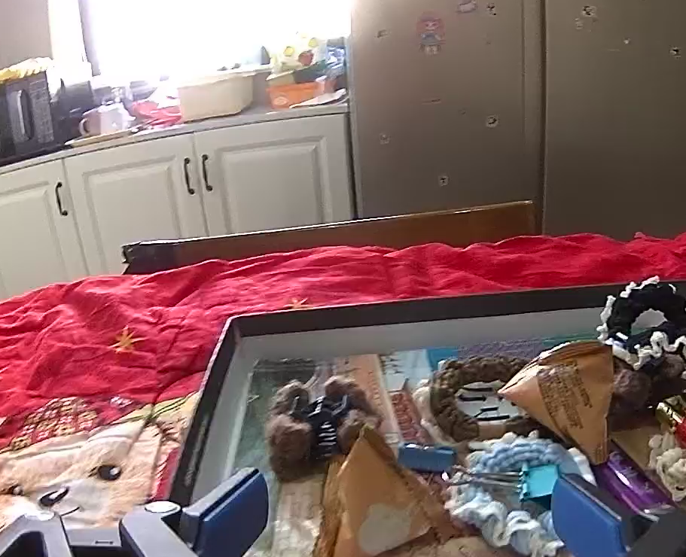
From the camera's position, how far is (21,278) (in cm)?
176.8

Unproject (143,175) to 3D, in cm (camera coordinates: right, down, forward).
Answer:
(-62.0, -32.6, 164.5)

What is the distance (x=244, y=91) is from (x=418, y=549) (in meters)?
1.67

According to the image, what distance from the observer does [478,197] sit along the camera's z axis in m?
1.32

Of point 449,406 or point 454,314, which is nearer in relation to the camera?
point 449,406

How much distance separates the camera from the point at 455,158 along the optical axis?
1.28m

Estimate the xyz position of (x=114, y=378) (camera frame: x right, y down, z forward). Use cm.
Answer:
(-15.7, 6.4, 35.5)

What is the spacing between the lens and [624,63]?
1.18 metres

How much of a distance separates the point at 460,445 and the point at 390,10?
112.6 centimetres

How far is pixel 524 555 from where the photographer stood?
0.19 meters

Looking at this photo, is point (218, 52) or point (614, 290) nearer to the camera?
point (614, 290)

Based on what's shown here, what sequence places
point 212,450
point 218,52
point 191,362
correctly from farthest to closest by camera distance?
point 218,52
point 191,362
point 212,450

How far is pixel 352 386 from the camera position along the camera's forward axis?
264mm

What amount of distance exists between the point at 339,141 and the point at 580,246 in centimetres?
122.5

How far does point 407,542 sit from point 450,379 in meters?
0.09

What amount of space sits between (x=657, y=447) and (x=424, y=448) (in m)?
0.11

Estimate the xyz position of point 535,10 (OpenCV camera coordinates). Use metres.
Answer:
(0.420, -0.635, 1.144)

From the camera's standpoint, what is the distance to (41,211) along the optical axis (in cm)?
167.1

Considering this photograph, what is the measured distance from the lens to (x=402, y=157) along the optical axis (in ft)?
4.22

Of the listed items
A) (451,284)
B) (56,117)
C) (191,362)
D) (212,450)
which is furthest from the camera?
(56,117)

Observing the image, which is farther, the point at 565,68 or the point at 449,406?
the point at 565,68

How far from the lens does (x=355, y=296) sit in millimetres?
427

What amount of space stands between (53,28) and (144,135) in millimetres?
757
